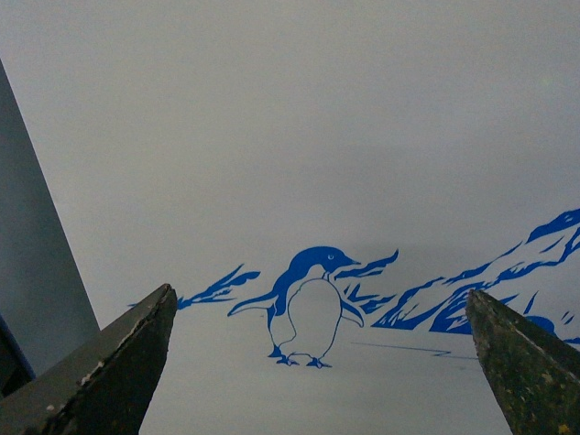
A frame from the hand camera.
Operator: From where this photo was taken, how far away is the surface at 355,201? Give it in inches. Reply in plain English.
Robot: The camera is separated from the surface at 355,201 by 9.1 in.
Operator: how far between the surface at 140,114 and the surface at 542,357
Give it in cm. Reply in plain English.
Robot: The real-world distance between the surface at 140,114 and the surface at 542,357 is approximately 22.0 cm.
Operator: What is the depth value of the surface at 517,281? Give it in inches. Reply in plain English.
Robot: In this image, the depth of the surface at 517,281 is roughly 9.8 in.
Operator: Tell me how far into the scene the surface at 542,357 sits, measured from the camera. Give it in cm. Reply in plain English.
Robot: In camera coordinates, the surface at 542,357 has a depth of 7.5 cm.
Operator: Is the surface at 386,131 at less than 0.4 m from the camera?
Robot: Yep.
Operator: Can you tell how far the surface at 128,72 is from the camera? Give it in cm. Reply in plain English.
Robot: The surface at 128,72 sits 20.6 cm from the camera.
